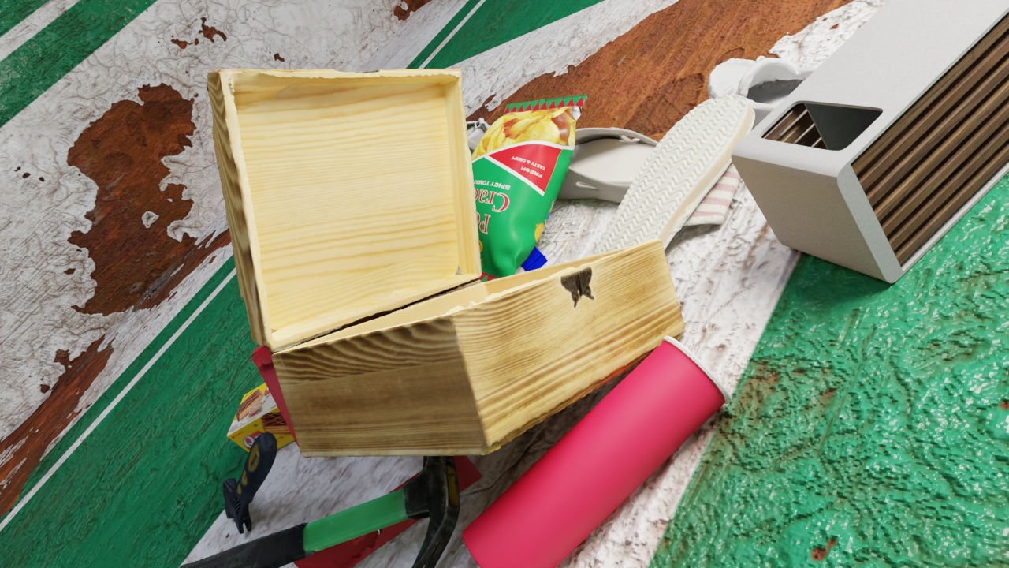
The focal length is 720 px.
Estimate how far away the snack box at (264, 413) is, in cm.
100.2
